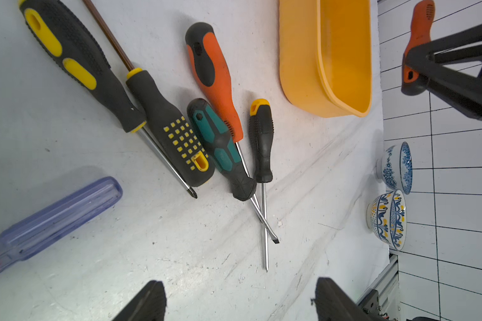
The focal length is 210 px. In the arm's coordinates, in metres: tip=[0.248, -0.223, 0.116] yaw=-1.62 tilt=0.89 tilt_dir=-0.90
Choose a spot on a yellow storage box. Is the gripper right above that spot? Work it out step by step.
Yellow storage box: at (325, 21)
Spot straight below the gripper: (147, 241)
Offset right in the picture ≈ 0.300 m
Offset up in the picture ≈ 0.308 m
Picture right, in the arm's axes = (cos(yaw), sin(yaw)) = (cos(-1.62), sin(-1.62)) = (-0.049, -0.999)
Picture up, in the arm's axes = (-sin(yaw), cos(yaw)) = (0.999, -0.049)
Move = offset right * picture right + offset up * picture up = 0.300 * (-0.049, -0.999) + 0.308 * (0.999, -0.049) = (0.293, -0.315) m
Target = tip + move = (0.248, -0.223) + (0.293, -0.315) = (0.541, -0.538) m
Length of the move = sqrt(0.293^2 + (-0.315)^2) = 0.430 m
Lined up (within 0.02 m)? 0.430 >= 0.02, so no
